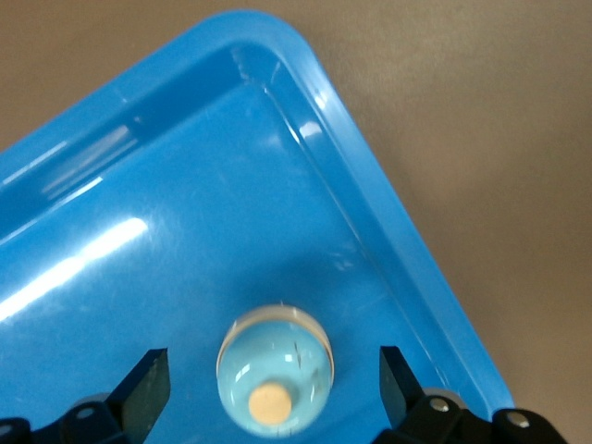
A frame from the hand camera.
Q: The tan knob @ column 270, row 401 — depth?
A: 17.1cm.
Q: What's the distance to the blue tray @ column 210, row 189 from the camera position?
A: 19.2cm.
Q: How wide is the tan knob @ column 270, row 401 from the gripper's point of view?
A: 2.0cm.
